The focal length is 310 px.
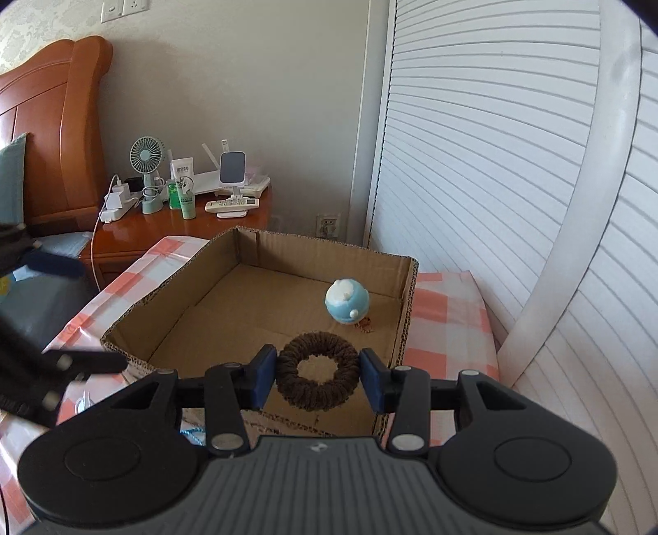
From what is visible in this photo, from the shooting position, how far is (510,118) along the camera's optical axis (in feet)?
1.070

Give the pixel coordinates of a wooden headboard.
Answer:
[54,124]

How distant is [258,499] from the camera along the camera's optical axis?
0.044 meters

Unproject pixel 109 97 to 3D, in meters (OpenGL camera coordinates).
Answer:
(-0.678, 0.590, -0.674)

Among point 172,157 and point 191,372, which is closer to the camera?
point 191,372

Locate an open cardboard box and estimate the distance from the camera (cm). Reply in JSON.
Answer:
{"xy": [181, 284], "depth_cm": 33.3}

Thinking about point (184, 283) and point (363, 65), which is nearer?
point (184, 283)

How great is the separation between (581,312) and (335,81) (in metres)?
0.882

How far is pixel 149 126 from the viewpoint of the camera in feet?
2.538

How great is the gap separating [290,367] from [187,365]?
200mm

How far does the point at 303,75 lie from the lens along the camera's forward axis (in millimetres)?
769

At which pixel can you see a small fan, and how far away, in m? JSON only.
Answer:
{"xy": [146, 157], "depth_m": 0.675}

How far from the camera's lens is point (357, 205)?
1.040 m

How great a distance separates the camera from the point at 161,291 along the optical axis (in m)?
0.301

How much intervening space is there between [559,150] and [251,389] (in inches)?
15.30

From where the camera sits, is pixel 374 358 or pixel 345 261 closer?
pixel 374 358

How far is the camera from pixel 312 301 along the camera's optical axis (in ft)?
1.272

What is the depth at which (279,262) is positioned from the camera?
0.425 m

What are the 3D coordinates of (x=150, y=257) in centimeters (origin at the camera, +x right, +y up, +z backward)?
(-29.6, 4.3, -47.4)

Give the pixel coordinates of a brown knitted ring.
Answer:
(318, 371)

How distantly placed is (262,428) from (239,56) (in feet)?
3.082

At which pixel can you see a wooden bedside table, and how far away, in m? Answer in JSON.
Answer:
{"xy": [173, 226], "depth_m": 0.682}
